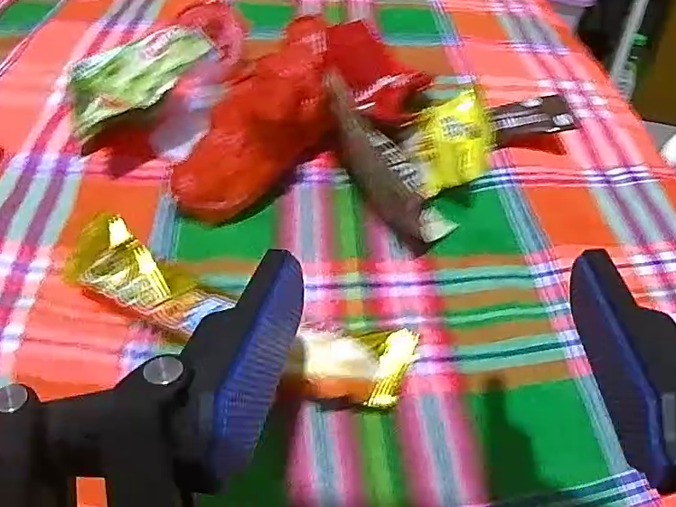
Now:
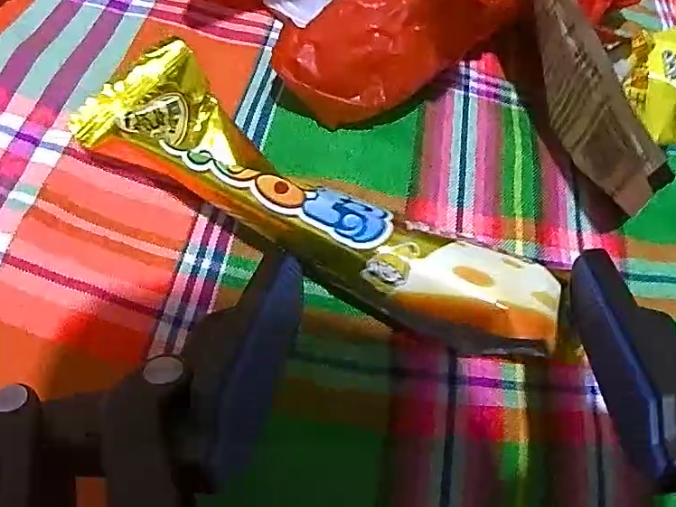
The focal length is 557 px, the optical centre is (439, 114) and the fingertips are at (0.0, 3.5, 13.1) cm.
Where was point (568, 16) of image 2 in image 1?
[357, 117]
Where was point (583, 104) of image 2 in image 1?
[371, 173]
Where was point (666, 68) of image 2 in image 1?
[446, 130]
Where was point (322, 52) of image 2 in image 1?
[198, 177]
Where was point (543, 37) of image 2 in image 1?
[341, 135]
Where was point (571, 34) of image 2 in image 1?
[363, 128]
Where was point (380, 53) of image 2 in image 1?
[236, 169]
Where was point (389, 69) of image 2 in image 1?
[244, 178]
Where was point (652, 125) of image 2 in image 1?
[442, 174]
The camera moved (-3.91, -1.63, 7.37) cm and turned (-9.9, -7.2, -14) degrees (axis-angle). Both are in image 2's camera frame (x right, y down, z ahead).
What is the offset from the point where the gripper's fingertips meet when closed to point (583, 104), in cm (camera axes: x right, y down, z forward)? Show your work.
Same point in image 1: (371, 173)
Lens distortion: small
Without the rotation = (371, 173) rotated by (9.9, 7.2, 14) degrees = (440, 68)
Shift in x = 440 - 583 = -143 px
Pixels from centre = 440 - 439 = 1 px
Depth = (focal length × move right - pixels from centre × move ahead) / shift = (557 × (-3.91) - 1 × 7.37) / (-143) = (-2177.87 - 7.37) / (-143) = -2185.24 / (-143) = 15.3 cm
Right of the camera = (x - centre x) × depth / focal length = (583 - 439) × 15.3 / 557 = 4.0 cm
Down from the camera = (y - centre y) × depth / focal length = (104 - 114) × 15.3 / 557 = -0.3 cm
Offset = (right, down, depth) - fingertips = (4.0, -0.3, 15.3) - (0.0, 3.5, 13.1) = (4.0, -3.8, 2.2) cm
Between the fingers? no
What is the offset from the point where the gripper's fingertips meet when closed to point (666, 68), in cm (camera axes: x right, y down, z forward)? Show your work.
Same point in image 1: (446, 130)
Lens distortion: too large to triangulate
Estimated depth ≈ 17.8 cm
Right of the camera ≈ 7.7 cm
Down from the camera ≈ -1.6 cm
Offset = (right, down, depth) - fingertips = (7.7, -1.6, 17.8) - (0.0, 3.5, 13.1) = (7.7, -5.1, 4.7) cm
Between the fingers? no
